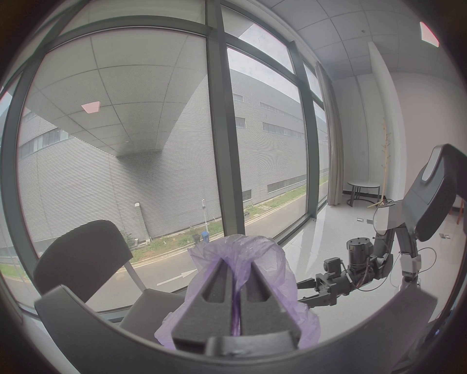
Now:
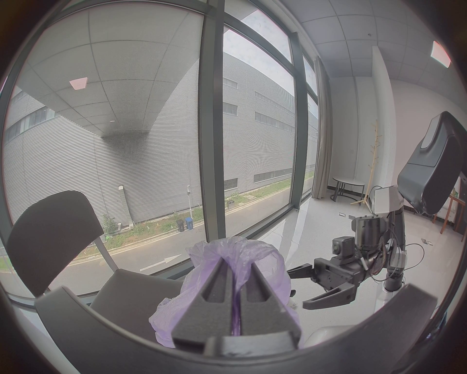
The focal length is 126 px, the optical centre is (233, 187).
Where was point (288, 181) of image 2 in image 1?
[302, 188]
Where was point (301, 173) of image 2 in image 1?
[314, 179]
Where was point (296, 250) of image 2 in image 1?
[315, 260]
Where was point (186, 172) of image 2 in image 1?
[200, 186]
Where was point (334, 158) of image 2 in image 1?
[345, 160]
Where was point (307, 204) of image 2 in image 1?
[324, 212]
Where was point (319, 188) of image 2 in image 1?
[335, 195]
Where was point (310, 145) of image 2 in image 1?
[321, 150]
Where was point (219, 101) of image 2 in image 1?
[232, 116]
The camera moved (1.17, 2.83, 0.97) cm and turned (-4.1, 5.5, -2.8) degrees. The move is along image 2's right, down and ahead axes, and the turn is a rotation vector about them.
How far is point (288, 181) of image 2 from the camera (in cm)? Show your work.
In image 1: (302, 188)
Lens distortion: too large to triangulate
Depth ~ 173.6 cm
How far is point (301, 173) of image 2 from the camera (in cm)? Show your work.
In image 1: (314, 179)
Lens distortion: too large to triangulate
Depth ~ 172.5 cm
